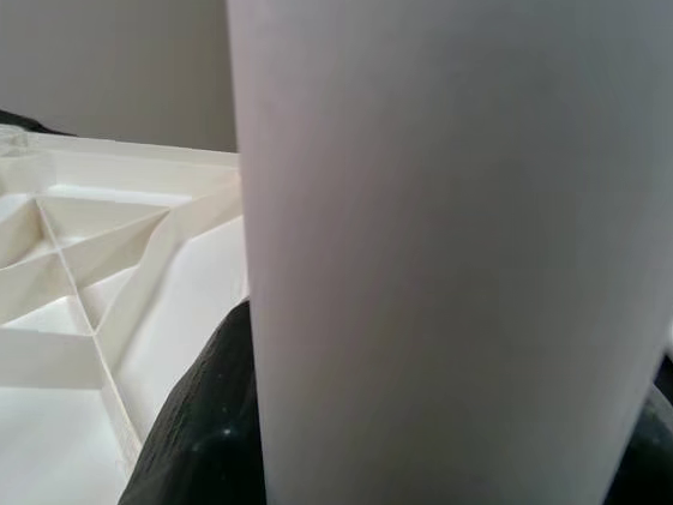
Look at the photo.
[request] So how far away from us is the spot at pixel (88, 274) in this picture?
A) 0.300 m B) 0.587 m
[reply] A
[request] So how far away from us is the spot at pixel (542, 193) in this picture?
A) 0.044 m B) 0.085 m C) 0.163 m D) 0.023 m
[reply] A
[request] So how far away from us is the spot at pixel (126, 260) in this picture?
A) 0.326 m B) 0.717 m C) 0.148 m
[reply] A
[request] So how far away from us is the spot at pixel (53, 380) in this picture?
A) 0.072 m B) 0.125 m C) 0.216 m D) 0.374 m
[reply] C
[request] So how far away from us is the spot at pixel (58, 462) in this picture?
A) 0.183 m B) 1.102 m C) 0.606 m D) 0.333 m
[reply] A
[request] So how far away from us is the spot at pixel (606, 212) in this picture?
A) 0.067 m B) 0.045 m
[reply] B
